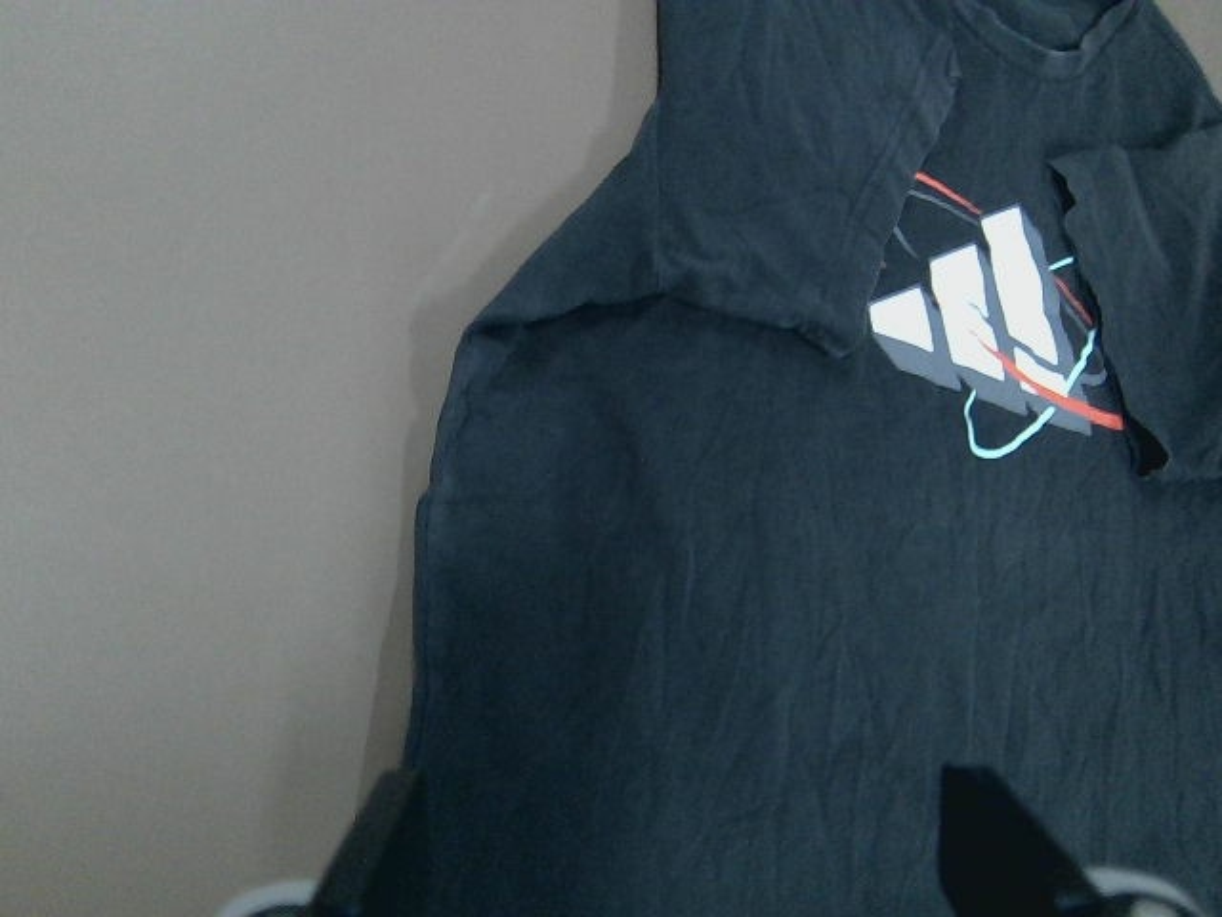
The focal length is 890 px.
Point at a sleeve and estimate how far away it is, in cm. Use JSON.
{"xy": [1142, 220], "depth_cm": 46.7}
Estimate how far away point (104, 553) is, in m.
0.271
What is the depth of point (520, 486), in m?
0.327
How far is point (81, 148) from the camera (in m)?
0.288
